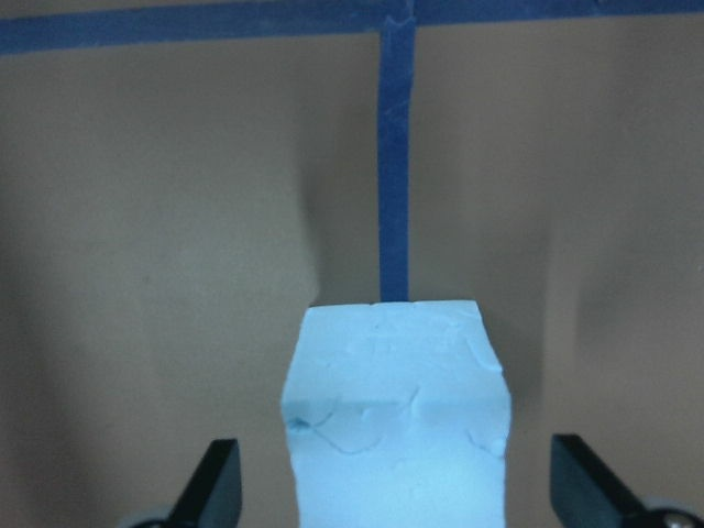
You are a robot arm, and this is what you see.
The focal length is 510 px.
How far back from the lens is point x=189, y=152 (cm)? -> 17 cm
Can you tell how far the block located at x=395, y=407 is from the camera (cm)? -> 13 cm
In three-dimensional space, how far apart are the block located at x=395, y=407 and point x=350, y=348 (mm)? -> 31 mm
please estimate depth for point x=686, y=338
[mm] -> 182 mm
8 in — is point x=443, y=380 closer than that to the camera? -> Yes
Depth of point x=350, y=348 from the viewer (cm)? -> 15 cm
